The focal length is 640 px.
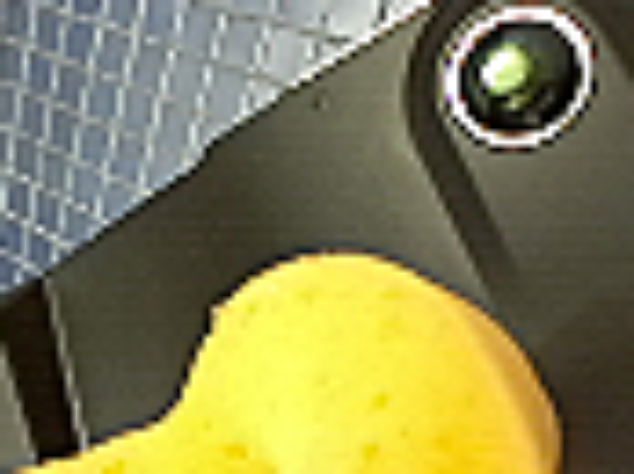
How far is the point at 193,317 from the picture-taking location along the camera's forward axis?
38.8cm

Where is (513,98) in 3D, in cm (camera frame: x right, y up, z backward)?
(7.3, 5.1, -24.3)

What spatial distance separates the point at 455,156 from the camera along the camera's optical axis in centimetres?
27.0

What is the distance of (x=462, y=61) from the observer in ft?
0.849

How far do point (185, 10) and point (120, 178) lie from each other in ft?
0.649

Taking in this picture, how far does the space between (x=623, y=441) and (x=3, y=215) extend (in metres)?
0.772

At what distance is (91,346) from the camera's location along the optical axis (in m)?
0.433

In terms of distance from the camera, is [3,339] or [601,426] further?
[3,339]

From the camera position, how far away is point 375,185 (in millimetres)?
290

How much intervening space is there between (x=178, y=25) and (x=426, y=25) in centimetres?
44.3

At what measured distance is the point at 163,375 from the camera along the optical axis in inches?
15.58

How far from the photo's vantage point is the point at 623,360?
0.794 ft

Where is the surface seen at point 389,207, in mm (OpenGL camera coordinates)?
(32, 13, -286)

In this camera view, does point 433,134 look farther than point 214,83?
No

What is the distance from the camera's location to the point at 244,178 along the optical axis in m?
0.327

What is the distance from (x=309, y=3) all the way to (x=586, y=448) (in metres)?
0.467

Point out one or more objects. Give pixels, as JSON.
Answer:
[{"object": "sponge", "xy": [280, 433]}]

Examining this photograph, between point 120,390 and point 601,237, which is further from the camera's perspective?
point 120,390
